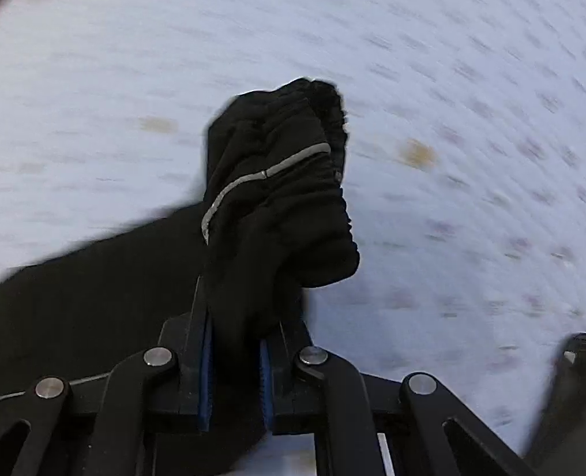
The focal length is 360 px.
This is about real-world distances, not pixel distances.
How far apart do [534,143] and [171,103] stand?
0.384 meters

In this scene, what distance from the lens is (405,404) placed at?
7.1 centimetres

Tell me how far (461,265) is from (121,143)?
1.264 feet

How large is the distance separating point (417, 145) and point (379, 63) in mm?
118

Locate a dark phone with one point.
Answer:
[582,396]

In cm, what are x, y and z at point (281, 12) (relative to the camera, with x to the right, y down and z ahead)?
(-0.5, -28.0, 38.1)

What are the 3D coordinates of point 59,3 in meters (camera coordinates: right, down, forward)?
(-0.606, -0.624, 0.635)

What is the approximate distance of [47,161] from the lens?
0.421m

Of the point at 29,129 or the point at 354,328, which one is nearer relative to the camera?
the point at 354,328

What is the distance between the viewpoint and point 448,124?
260 millimetres

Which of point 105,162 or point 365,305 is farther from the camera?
point 105,162

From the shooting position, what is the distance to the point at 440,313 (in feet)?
0.706

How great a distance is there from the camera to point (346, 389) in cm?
7.2

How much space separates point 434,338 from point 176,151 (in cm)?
30.6

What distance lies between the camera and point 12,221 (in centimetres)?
40.7

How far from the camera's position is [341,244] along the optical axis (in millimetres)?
103

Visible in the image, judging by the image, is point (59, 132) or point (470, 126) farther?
point (59, 132)

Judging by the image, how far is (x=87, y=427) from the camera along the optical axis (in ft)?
0.201
